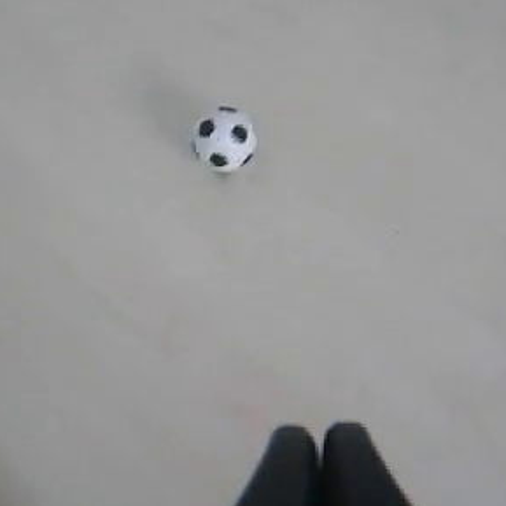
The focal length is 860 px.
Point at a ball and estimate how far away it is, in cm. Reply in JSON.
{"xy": [226, 142], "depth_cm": 46.6}
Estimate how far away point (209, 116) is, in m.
0.474
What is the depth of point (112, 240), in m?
0.478
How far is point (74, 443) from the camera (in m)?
0.419
